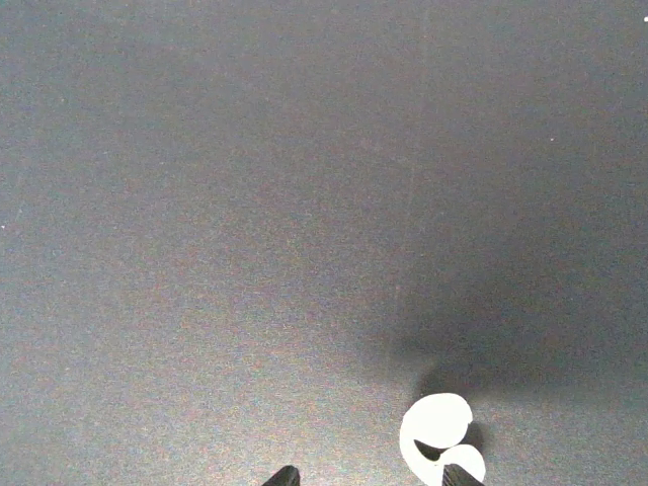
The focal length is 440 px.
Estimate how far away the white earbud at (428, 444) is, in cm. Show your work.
True size ≈ 2.0 cm
Endpoints: (401, 451), (464, 436)
Apparent size = sqrt((464 - 401)^2 + (451 - 436)^2) = 65 px
Depth = focal length * true size / apparent size = 440 * 2.0 / 65 = 13.5 cm
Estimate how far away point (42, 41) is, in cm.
17.9
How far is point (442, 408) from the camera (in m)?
0.13
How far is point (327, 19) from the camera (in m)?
0.15
